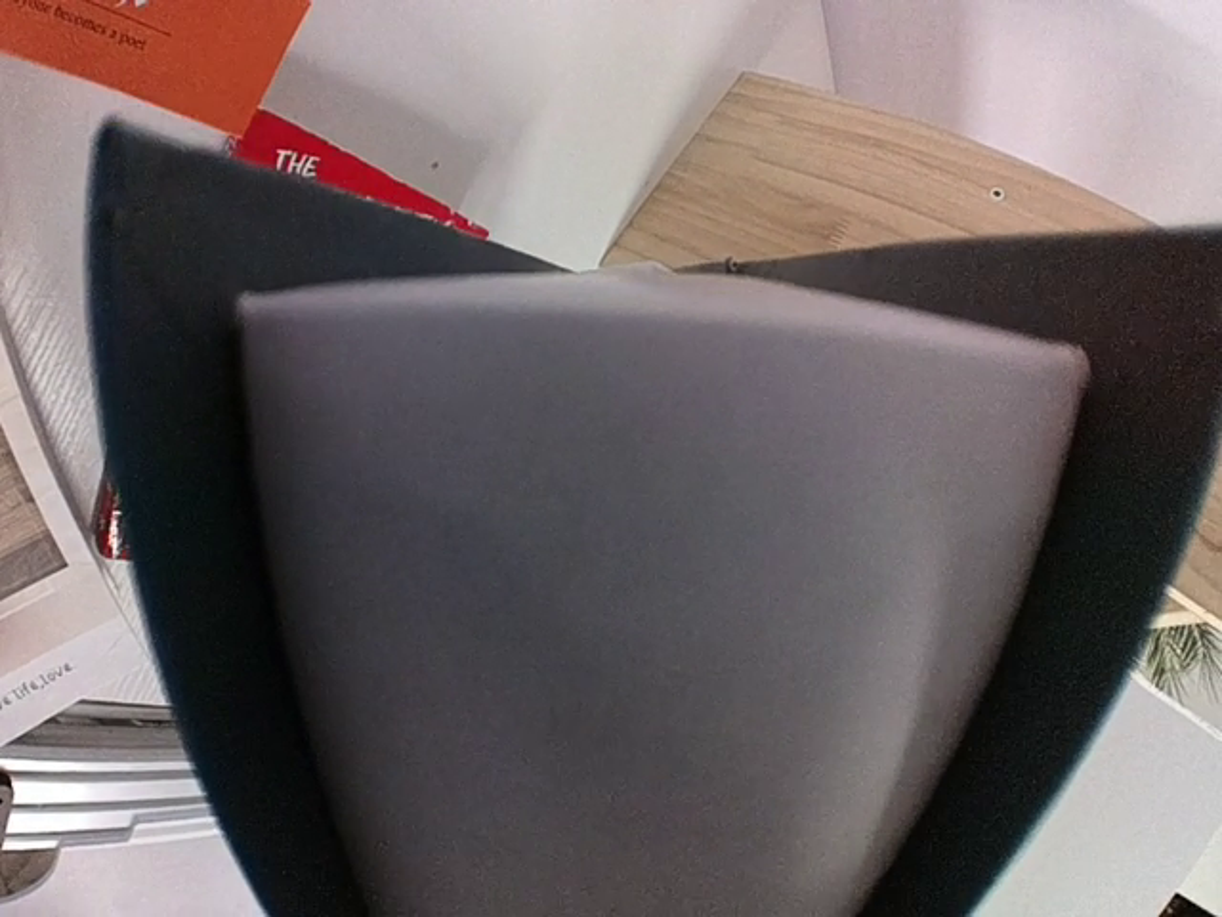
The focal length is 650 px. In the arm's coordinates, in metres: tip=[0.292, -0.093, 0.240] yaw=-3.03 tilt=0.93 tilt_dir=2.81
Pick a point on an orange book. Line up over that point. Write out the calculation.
Orange book: at (201, 58)
Where the gripper would land: (118, 301)
Gap right in the picture ≈ 0.047 m
Gap up in the picture ≈ 0.080 m
Picture right, in the arm's axes = (cos(yaw), sin(yaw)) = (cos(-3.03), sin(-3.03)) = (-0.994, -0.111)
Picture up, in the arm's axes = (-sin(yaw), cos(yaw)) = (0.111, -0.994)
Move = gap right × picture right + gap up × picture up = 0.047 × (-0.994, -0.111) + 0.080 × (0.111, -0.994) = (-0.038, -0.085) m
Target = tip + move = (0.292, -0.093) + (-0.038, -0.085) = (0.254, -0.178) m
Distance to move = √((-0.038)² + (-0.085)²) = 0.093 m
Lined up before the move (within 0.02 m)? 0.093 ≥ 0.02, so no
